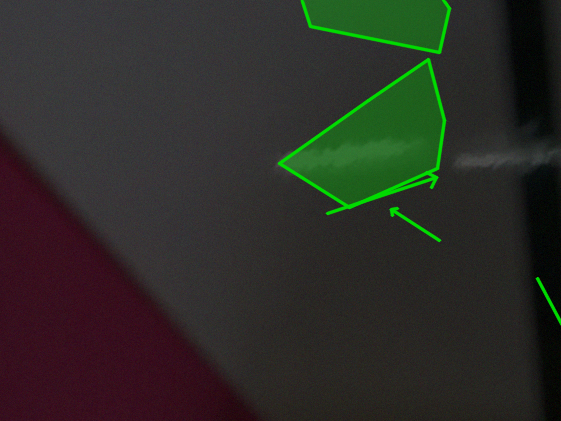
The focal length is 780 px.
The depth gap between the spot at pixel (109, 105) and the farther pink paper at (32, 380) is 2.0 centimeters.
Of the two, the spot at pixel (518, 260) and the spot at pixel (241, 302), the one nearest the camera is the spot at pixel (518, 260).
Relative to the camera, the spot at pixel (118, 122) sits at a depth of 9.5 centimeters.
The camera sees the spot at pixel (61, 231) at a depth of 10.5 centimeters.
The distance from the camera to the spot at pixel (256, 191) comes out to 8.3 centimeters.
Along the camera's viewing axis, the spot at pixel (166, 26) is 8.7 centimeters out.
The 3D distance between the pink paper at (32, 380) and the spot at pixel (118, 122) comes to 4.6 centimeters.
